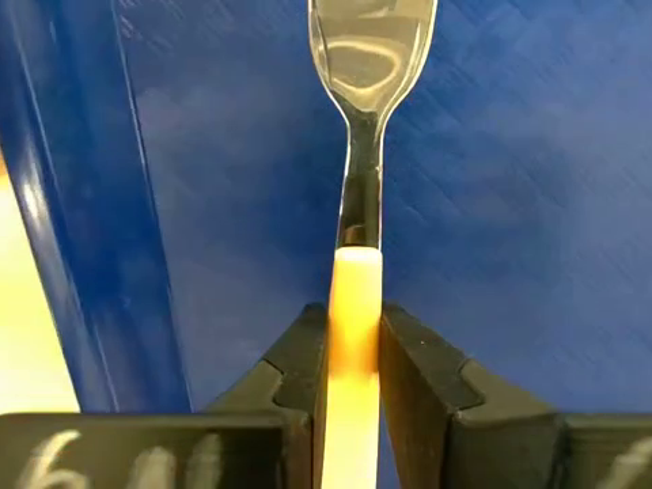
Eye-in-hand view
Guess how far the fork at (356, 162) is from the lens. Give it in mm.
92 mm

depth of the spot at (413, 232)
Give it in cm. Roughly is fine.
12 cm

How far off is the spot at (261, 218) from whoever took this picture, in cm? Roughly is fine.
11 cm

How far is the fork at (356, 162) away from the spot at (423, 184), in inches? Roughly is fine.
1 in

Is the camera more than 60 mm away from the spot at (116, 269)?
Yes

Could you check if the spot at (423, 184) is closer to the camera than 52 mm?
No

